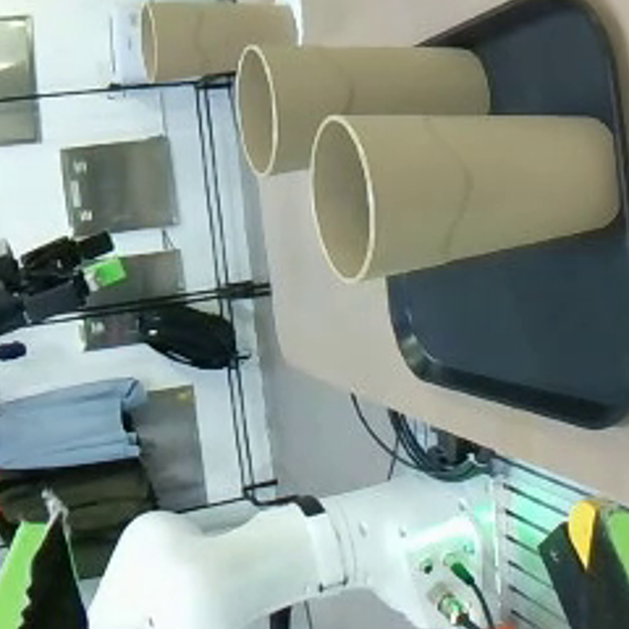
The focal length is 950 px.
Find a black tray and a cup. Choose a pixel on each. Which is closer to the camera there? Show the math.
Black tray: pixel (530, 328), depth ≈ 62.4 cm
Cup: pixel (415, 195), depth ≈ 45.1 cm
Depths: 45.1 < 62.4
Closer: cup
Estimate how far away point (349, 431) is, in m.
3.597
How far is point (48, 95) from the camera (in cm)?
421.3
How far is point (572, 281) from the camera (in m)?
0.569
